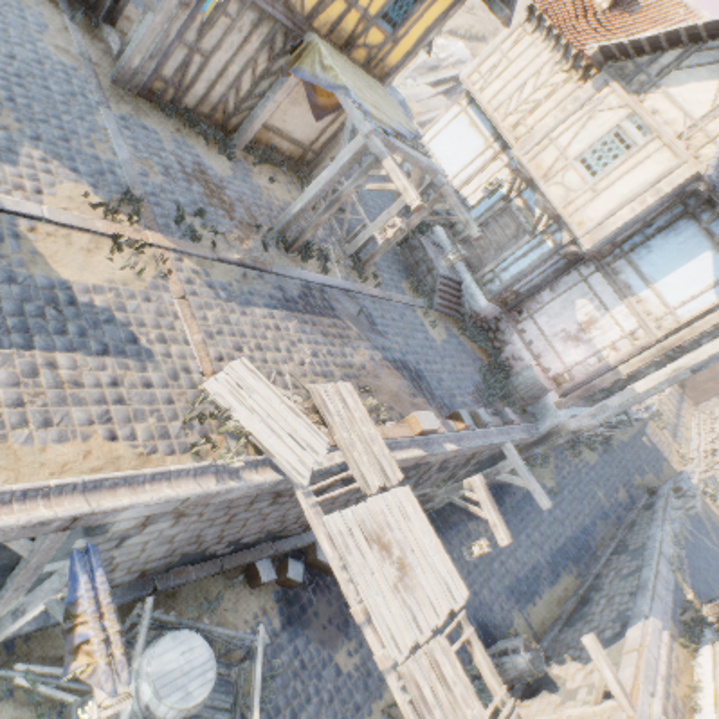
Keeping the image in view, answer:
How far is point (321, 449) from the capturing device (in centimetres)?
896

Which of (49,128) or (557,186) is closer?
(49,128)

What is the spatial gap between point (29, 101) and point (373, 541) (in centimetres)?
886

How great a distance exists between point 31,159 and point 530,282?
46.1ft

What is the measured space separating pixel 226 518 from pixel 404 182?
6718 mm

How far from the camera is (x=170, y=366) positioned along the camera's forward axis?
7.87 metres

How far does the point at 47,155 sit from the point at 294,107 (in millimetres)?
7014

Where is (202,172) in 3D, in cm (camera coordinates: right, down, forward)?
(-333, -394, 1174)

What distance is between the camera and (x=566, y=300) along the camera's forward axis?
1773 cm

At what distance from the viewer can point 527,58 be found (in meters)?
19.3

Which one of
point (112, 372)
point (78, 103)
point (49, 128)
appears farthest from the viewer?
point (78, 103)

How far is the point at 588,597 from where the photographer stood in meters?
18.8

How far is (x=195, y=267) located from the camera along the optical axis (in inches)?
380

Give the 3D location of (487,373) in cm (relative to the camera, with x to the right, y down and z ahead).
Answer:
(353, 39, 1692)

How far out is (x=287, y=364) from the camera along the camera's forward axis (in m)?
10.0

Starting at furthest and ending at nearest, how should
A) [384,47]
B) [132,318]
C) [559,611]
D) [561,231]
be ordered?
1. [559,611]
2. [561,231]
3. [384,47]
4. [132,318]

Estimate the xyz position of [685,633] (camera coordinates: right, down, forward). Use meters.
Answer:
(8.46, 7.20, 16.33)

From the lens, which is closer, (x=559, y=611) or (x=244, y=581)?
(x=244, y=581)

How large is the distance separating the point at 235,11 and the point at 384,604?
11.0m

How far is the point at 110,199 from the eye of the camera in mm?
8975

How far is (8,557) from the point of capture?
6.01 m

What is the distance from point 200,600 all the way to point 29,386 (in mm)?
5596

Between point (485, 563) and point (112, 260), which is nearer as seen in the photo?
point (112, 260)
